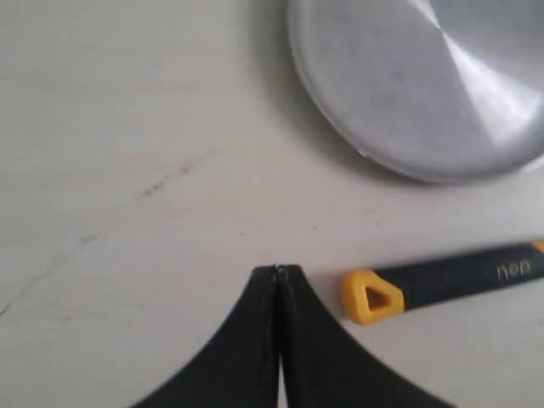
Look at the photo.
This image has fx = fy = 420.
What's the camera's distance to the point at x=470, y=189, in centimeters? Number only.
31.7
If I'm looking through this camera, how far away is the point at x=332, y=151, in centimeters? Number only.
30.4
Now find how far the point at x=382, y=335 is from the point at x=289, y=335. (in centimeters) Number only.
23.5
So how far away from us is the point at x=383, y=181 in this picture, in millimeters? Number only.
307
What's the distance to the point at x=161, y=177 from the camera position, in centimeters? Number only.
28.1
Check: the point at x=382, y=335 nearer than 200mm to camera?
No
